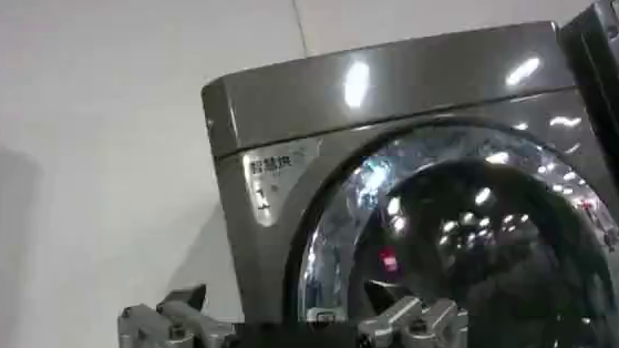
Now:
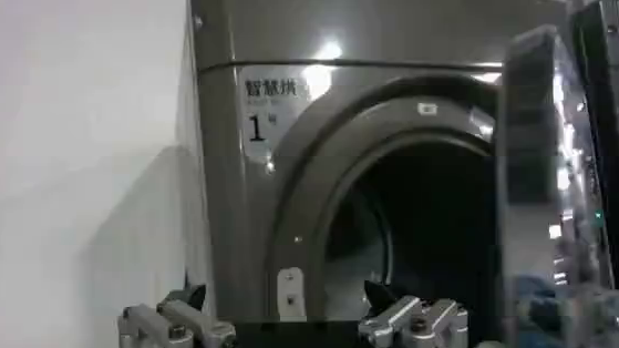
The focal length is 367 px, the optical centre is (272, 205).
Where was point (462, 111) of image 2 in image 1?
[446, 149]
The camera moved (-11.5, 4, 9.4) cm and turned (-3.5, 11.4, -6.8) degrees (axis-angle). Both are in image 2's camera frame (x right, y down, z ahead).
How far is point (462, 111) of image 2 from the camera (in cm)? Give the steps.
Match in image 1: (446, 149)
Lens distortion: small
Without the rotation = (446, 149) rotated by (3.5, -11.4, 6.8) degrees = (371, 146)
Parallax in x = 371 − 462 = -91 px
Pixels from centre = 371 − 272 = 99 px
Depth = (focal length × move right − pixels from centre × move ahead) / parallax = (367 × (-11.5) − 99 × 9.4) / (-91) = (-4220.5 − 930.6) / (-91) = -5151.1 / (-91) = 56.6 cm
